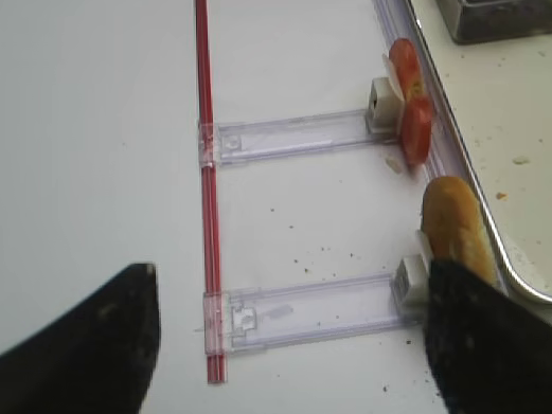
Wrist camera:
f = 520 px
From where the picture was taken, point <407, 0> is about 445 millimetres away.
Measured point to point, point <457, 29> and point <526, 336> are 395 millimetres apart.
The scene depth at point <9, 95> is 442 millimetres.
Point <517, 237> is at a depth of 347 millimetres.
